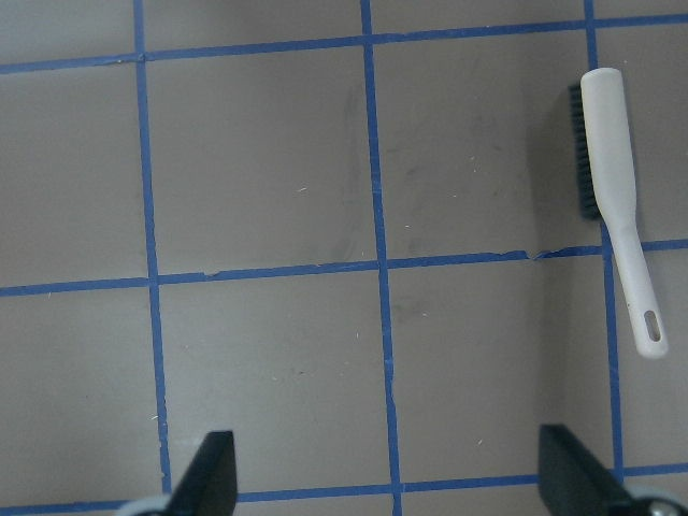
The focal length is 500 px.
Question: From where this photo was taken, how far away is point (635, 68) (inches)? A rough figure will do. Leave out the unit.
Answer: 21

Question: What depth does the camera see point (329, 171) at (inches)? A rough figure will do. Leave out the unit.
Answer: 21

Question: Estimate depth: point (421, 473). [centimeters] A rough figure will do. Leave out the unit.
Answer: 53

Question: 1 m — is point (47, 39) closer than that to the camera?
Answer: Yep

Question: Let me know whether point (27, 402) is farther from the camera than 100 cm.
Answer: Nope

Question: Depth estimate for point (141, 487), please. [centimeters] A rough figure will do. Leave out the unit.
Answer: 53

